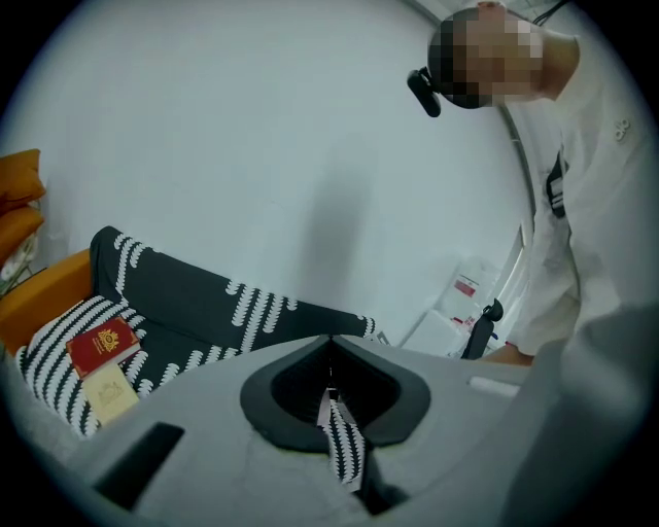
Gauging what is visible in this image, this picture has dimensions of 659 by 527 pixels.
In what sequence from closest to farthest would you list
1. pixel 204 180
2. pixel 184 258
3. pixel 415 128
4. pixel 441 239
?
pixel 204 180
pixel 184 258
pixel 415 128
pixel 441 239

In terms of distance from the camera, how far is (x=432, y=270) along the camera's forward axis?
3.013 feet

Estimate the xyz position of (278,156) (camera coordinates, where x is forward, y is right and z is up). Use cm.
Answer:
(49.3, -18.8, 38.6)

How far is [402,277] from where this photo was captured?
0.85 m

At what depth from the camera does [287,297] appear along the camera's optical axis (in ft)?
2.28

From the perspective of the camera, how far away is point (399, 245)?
2.523 ft

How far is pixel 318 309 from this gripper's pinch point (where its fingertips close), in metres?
0.66

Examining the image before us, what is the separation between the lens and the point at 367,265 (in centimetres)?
75.5

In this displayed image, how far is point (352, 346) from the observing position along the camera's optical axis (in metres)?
0.09

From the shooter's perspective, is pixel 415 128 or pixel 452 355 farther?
pixel 452 355

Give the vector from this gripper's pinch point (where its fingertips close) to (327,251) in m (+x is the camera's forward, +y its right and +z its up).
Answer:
(0.565, -0.016, 0.097)

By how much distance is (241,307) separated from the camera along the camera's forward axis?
1.914ft

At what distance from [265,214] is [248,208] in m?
0.07

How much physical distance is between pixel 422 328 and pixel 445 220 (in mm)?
790

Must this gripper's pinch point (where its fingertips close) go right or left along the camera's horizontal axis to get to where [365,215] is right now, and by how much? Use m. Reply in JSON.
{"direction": "right", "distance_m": 0.148}

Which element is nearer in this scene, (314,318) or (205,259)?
(205,259)

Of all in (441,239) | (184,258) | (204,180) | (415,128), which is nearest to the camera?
(204,180)

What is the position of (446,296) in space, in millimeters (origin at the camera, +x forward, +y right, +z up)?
(1011, 891, -271)

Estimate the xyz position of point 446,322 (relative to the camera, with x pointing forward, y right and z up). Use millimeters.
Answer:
(883, 803, -422)

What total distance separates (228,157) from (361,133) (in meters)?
0.54

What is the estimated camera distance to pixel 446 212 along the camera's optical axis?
0.79 m

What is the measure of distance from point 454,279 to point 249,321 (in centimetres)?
135.7

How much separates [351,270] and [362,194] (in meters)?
0.35

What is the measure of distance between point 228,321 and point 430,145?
1.30 m

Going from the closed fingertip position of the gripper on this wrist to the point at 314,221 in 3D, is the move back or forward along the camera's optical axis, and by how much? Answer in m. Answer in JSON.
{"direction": "forward", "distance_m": 0.505}

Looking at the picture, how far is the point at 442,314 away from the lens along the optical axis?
0.97 metres
